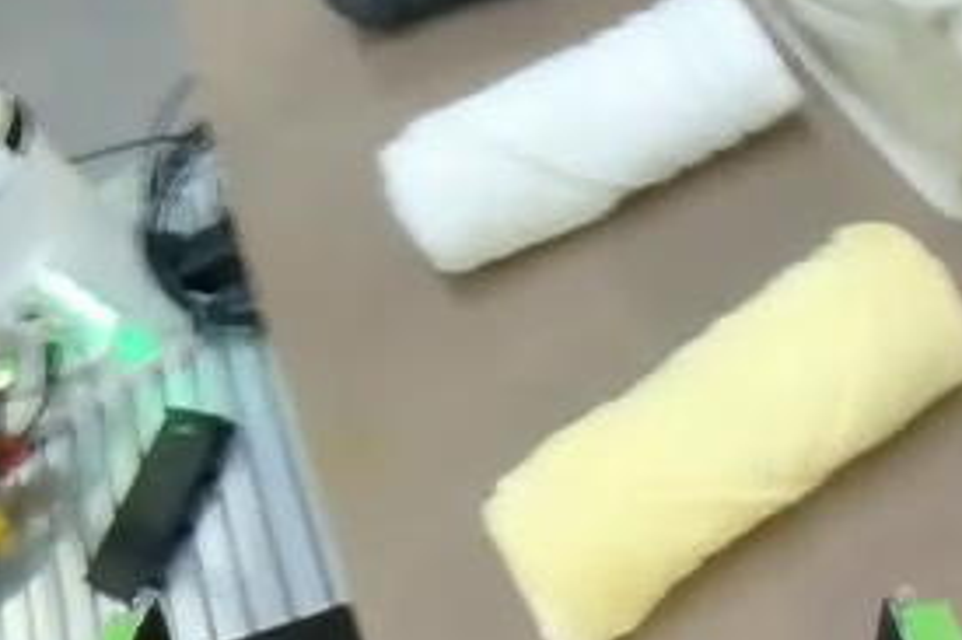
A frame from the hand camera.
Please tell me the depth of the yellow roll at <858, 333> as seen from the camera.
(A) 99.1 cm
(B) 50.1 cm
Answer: B
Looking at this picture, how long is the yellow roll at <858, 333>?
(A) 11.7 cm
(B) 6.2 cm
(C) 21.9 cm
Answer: C
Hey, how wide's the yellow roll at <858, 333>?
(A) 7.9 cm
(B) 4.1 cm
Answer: A
